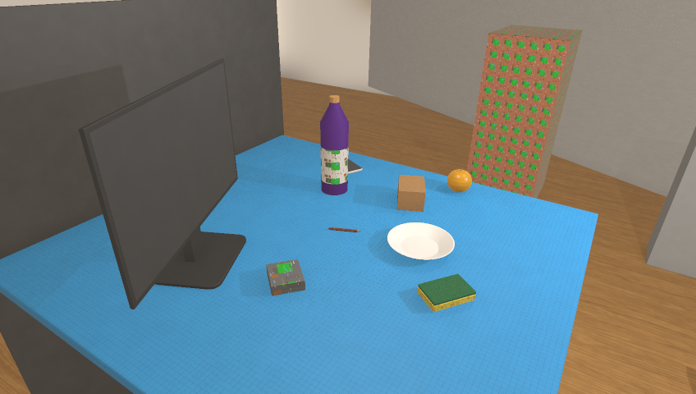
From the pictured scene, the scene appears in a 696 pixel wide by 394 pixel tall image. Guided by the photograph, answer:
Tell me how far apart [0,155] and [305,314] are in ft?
2.66

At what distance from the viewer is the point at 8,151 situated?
1.03 m

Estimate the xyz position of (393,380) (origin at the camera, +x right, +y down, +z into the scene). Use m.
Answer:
(0.082, 0.329, 0.778)

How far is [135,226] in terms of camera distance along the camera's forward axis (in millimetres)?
784

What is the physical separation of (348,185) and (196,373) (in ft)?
2.67

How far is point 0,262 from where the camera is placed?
106.5 cm

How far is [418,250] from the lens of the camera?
1.13 m

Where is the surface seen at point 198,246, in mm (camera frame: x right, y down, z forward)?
(-371, 123, 1072)

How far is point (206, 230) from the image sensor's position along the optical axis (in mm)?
1207

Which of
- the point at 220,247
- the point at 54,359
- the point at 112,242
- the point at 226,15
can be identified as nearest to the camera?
the point at 112,242

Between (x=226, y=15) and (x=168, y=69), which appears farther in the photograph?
(x=226, y=15)

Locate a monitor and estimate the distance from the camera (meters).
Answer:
(167, 183), 0.883 meters

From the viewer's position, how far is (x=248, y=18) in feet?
5.10

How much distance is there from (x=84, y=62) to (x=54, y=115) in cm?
15.6

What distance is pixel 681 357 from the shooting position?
2.04 m

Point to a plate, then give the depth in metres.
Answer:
[420, 240], 1.169 metres

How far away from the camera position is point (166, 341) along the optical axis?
0.85m

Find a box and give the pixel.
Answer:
(411, 193)

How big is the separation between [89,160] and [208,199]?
43.5 cm

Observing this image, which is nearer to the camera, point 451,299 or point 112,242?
point 112,242
